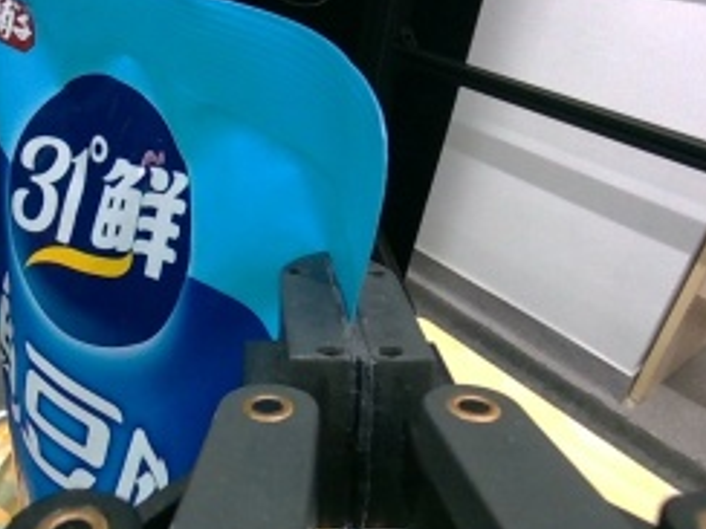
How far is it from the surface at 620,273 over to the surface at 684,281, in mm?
I'd say 127 mm.
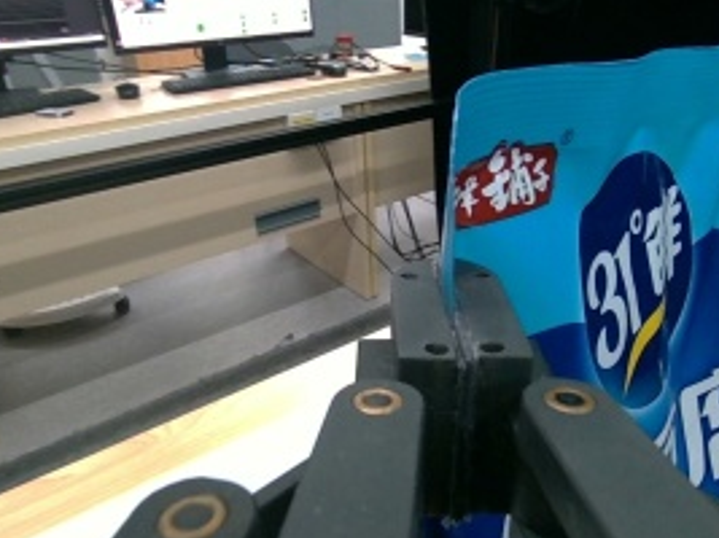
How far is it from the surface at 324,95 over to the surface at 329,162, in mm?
I'd say 206 mm.
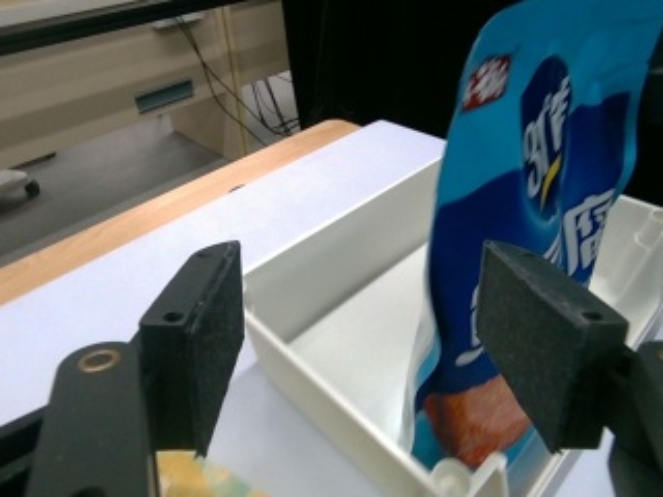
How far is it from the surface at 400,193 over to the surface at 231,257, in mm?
I'd say 318 mm.
